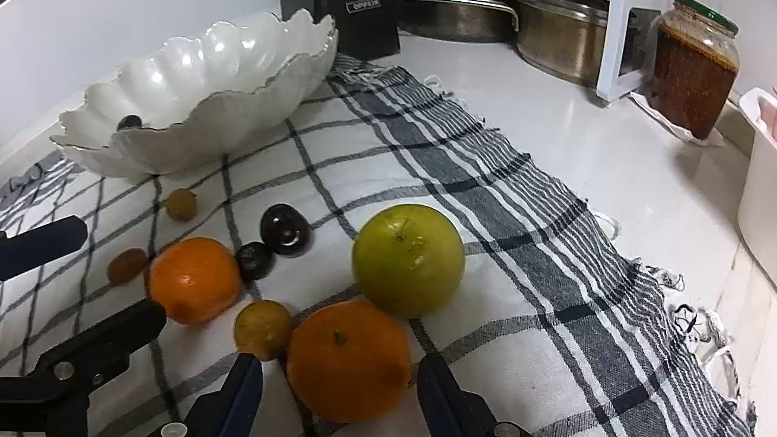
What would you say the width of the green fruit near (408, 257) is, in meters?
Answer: The green fruit near (408, 257) measures 0.045m across.
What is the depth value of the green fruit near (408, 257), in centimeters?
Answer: The camera is separated from the green fruit near (408, 257) by 13.7cm.
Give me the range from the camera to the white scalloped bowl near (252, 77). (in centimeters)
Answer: The distance from the camera to the white scalloped bowl near (252, 77) is 35.6cm.
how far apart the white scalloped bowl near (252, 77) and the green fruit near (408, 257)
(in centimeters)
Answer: Between the white scalloped bowl near (252, 77) and the green fruit near (408, 257), the distance is 32.1cm.
